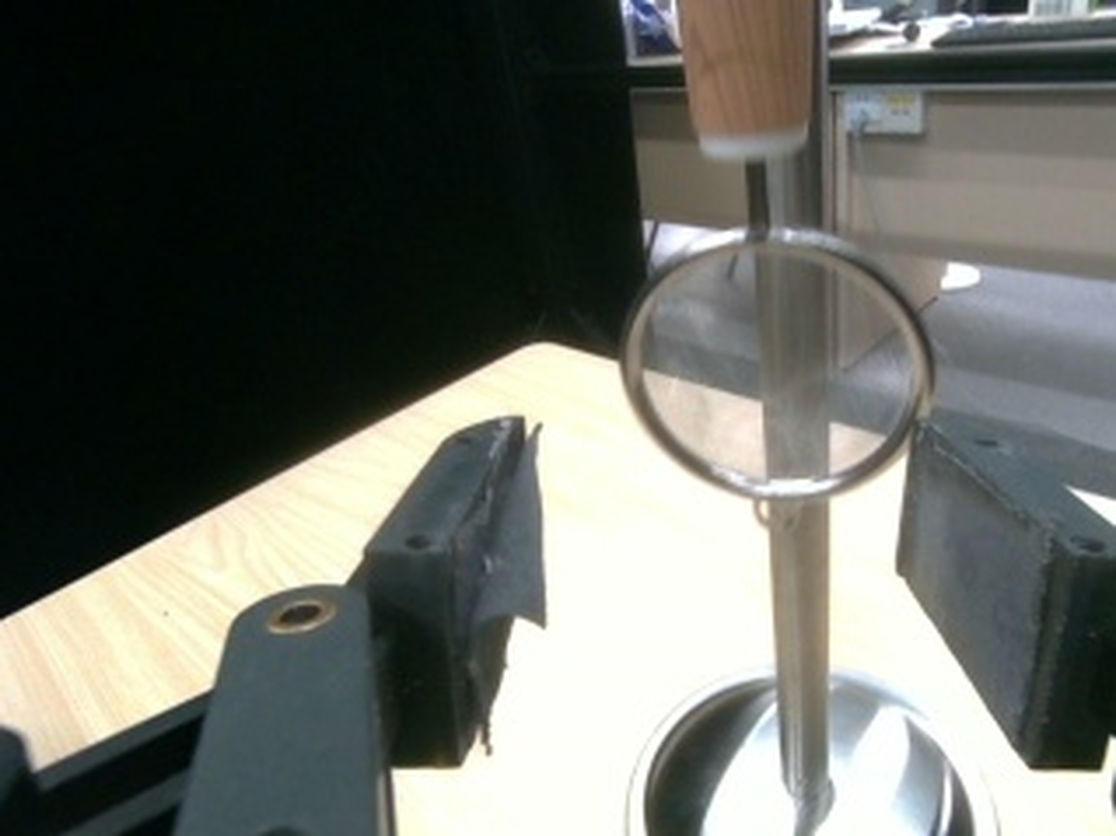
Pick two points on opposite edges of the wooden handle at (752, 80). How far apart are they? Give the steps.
Real size: about 2.1 cm
Opposite edges: (687, 80), (809, 80)
Size in the image = 809 - 687 = 122 px
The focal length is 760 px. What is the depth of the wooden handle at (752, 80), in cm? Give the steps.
Depth = focal length * real size / size in the image = 760 * 2.1 / 122 = 13.1 cm
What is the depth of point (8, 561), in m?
0.976
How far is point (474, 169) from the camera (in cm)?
140.1
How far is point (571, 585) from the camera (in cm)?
43.0
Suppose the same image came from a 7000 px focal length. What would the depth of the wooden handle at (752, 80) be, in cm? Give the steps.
Depth = focal length * real size / size in the image = 7000 * 2.1 / 122 = 120.5 cm
